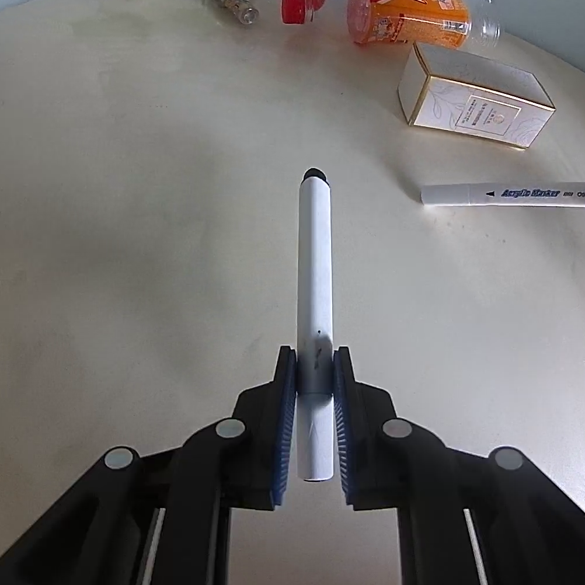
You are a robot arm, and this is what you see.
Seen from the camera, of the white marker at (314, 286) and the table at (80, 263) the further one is the table.
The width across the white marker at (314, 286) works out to 1.3 cm.
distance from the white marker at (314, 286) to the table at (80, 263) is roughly 16.1 cm
